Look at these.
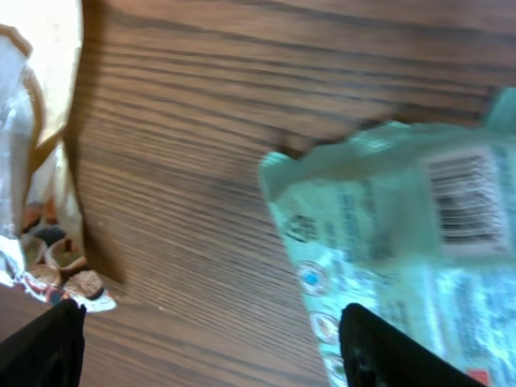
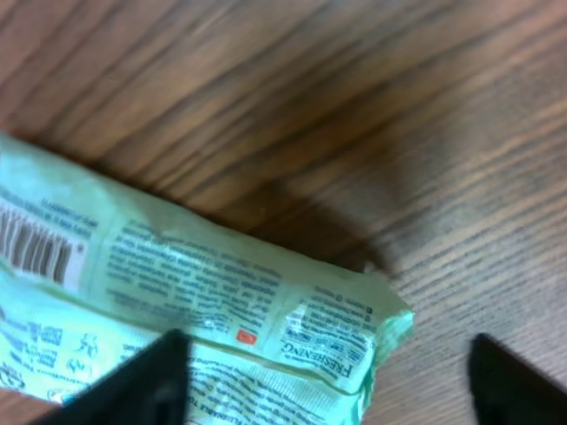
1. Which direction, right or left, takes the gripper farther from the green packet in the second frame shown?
Right.
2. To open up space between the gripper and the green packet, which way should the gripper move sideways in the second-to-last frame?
Left.
